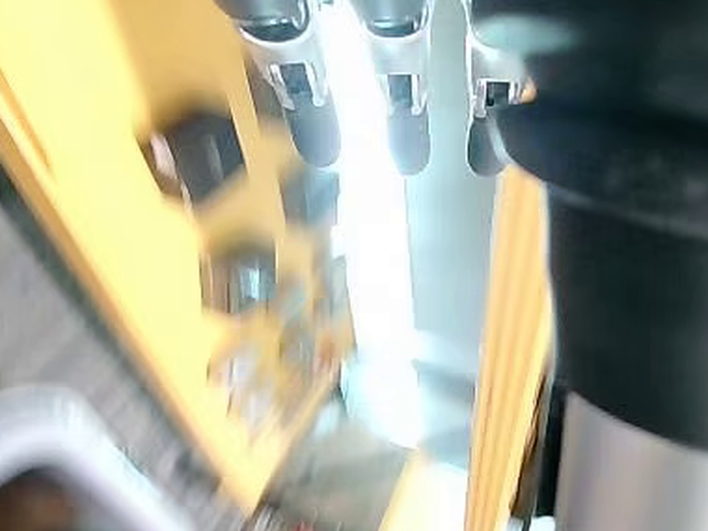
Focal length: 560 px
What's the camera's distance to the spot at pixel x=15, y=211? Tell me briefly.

Somewhere near 0.791m.

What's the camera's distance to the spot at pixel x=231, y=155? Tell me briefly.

Somewhere near 0.725m.

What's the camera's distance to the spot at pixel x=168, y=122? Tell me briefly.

Somewhere near 0.692m.

